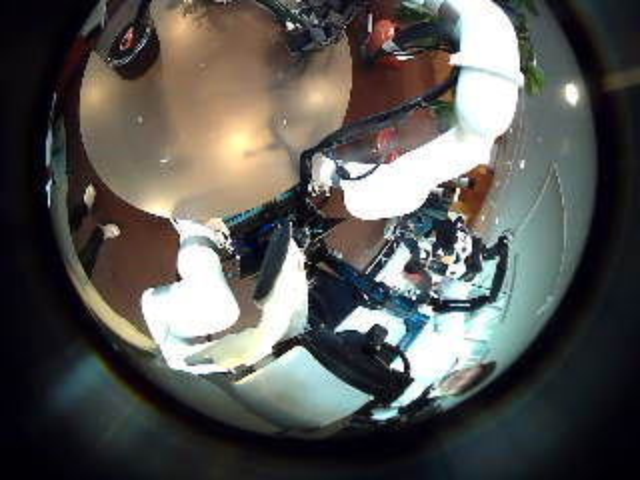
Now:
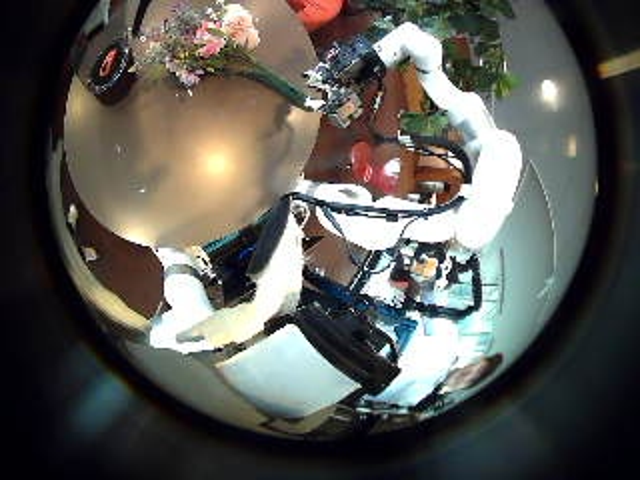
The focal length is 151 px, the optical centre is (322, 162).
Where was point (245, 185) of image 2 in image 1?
[270, 157]
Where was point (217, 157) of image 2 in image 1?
[243, 127]
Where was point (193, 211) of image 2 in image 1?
[215, 181]
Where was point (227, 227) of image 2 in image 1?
[249, 200]
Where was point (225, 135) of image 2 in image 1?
[252, 105]
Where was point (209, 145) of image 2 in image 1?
[235, 115]
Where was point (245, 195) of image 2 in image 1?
[270, 167]
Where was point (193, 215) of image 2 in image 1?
[215, 185]
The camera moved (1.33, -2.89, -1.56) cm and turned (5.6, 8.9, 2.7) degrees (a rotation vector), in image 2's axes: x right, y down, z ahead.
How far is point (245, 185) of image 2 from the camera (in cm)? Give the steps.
In image 1: (270, 157)
Lens distortion: too large to triangulate
Estimated depth ≈ 37.9 cm
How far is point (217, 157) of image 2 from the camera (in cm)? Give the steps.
In image 1: (243, 127)
Lens distortion: too large to triangulate
Estimated depth ≈ 32.1 cm
